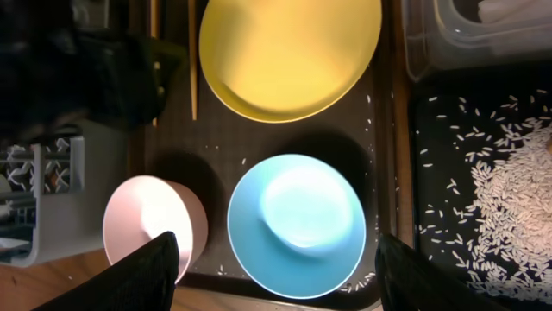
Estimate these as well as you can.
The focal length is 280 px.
How much distance separates the camera from point (524, 125)? Reply in plain English. About 220 mm from the camera.
what is distance of point (67, 277) to the camera
Reply in plain English. It's roughly 392 mm from the lens.
Which has the lower depth value, point (339, 206) or point (155, 211)? Reply in plain English. Point (339, 206) sits closer.
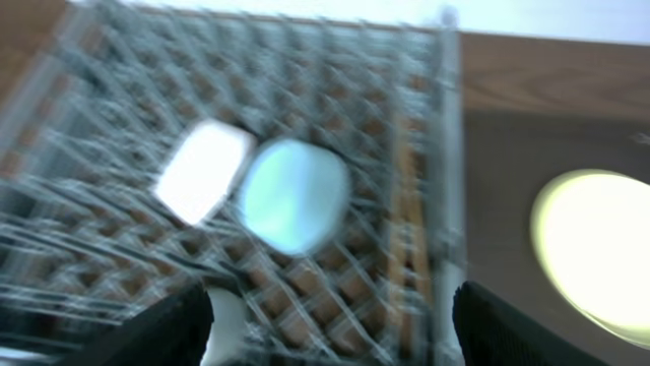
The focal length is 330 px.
How much distance separates the camera from point (474, 110)? Reply in plain English. About 462 mm from the camera.
what is distance of point (481, 208) to the camera
Reply in plain English. It's roughly 399 mm from the lens.
Which has the lower depth value, point (143, 345) or point (94, 255)? Reply in plain English. Point (143, 345) sits closer.
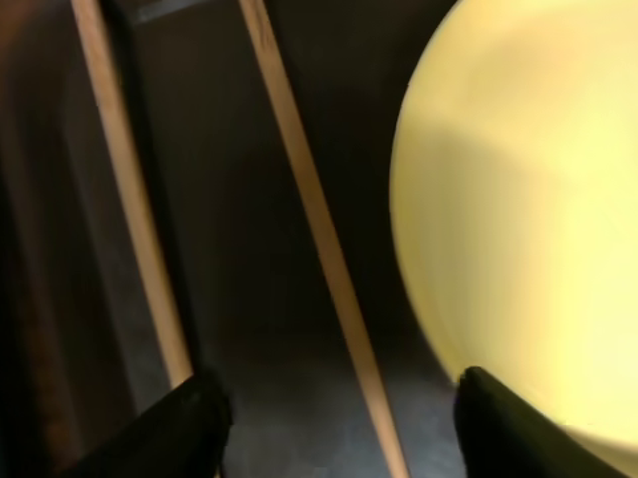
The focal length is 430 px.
How much distance separates the camera from point (186, 190)? Reply in plain English. About 152 mm from the camera.
what is distance of point (554, 64) to the camera
Reply in plain English. It's roughly 141 mm from the lens.
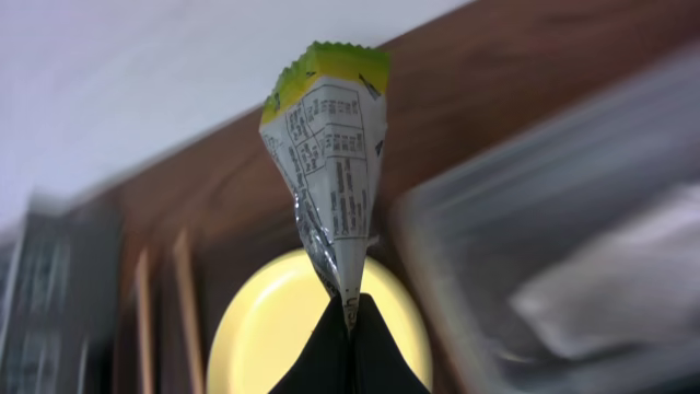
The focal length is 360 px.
How much distance separates the camera from point (263, 313)? Reply in plain English. About 325 mm from the camera.
what is distance of point (31, 51) to the camera
Reply in plain English. It's roughly 313 mm from the lens.
